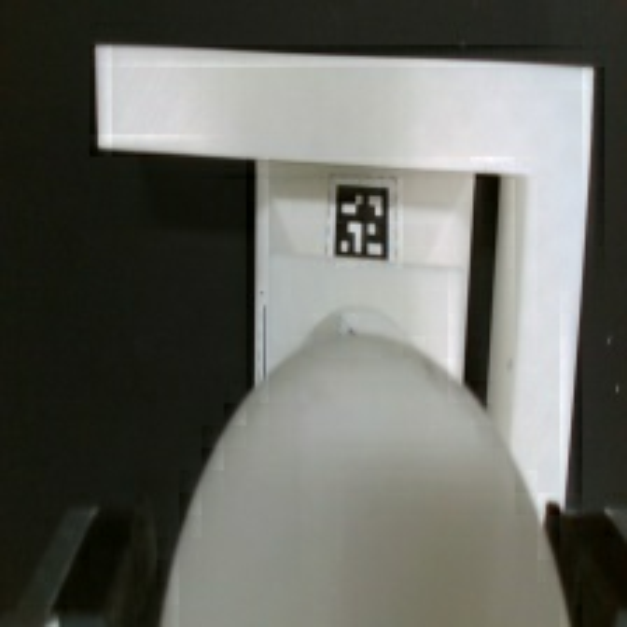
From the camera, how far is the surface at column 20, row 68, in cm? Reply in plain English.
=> The depth of the surface at column 20, row 68 is 18.9 centimetres.
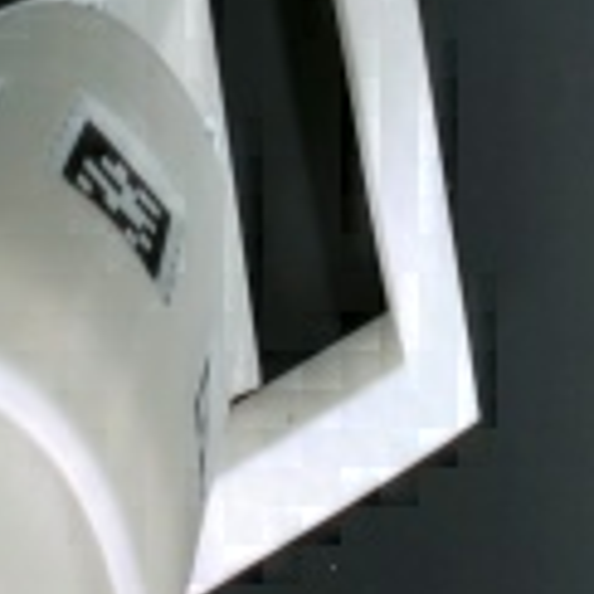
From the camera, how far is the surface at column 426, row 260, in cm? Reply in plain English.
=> The depth of the surface at column 426, row 260 is 23.6 centimetres.
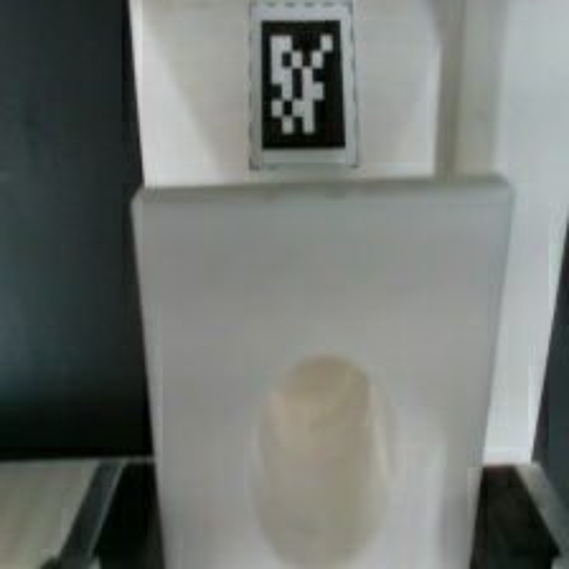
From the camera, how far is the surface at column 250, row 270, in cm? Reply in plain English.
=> The depth of the surface at column 250, row 270 is 5.4 centimetres.
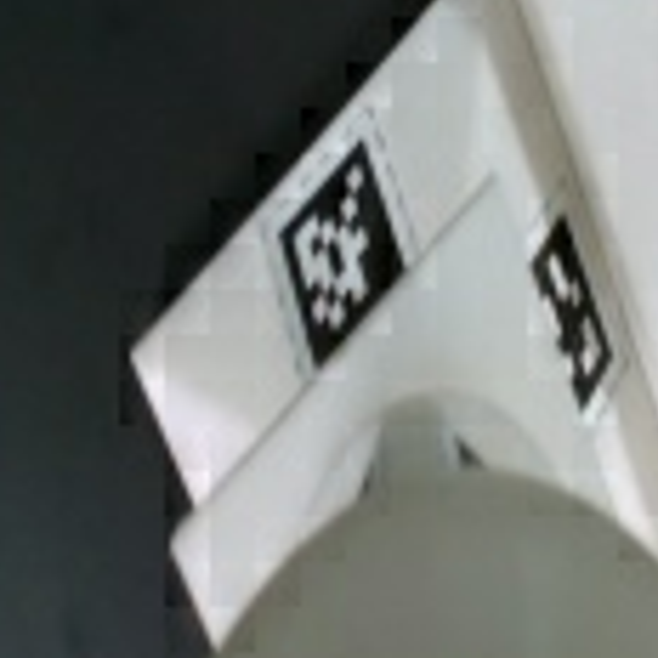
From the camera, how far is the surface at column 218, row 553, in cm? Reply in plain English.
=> The depth of the surface at column 218, row 553 is 13.4 centimetres.
